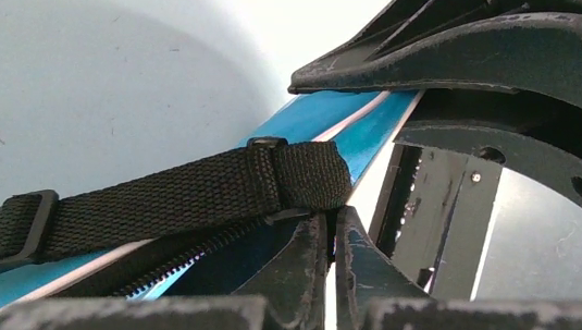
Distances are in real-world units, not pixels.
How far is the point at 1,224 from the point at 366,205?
324 mm

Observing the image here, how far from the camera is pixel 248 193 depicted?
0.422 ft

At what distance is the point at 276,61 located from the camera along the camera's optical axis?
0.372 m

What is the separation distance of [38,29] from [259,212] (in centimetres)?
24.4

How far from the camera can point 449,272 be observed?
1.537 ft

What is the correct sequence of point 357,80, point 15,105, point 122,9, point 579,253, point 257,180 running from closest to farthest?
point 257,180 → point 357,80 → point 15,105 → point 122,9 → point 579,253

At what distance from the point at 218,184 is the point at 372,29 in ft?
0.305

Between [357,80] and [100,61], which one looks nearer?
[357,80]

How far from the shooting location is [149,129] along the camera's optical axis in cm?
33.2

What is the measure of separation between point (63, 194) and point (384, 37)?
0.234 m

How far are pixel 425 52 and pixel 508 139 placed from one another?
0.037 meters

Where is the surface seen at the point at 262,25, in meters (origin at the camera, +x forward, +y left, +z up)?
(0.365, 0.021, 0.108)

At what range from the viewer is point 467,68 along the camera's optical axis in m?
0.131

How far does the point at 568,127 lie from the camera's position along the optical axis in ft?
0.404

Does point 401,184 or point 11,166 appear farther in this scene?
point 401,184

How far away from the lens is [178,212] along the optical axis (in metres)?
0.128

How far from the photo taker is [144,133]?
0.330 metres

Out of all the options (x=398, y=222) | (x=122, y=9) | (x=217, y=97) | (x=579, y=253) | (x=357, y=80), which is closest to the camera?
(x=357, y=80)

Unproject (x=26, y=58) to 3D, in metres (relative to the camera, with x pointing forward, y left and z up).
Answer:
(0.297, 0.159, 0.065)

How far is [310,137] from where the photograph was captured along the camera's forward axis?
6.01 inches

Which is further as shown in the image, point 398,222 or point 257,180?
point 398,222

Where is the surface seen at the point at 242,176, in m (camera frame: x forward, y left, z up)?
(0.130, 0.013, -0.003)

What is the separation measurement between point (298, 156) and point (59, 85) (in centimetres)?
23.2
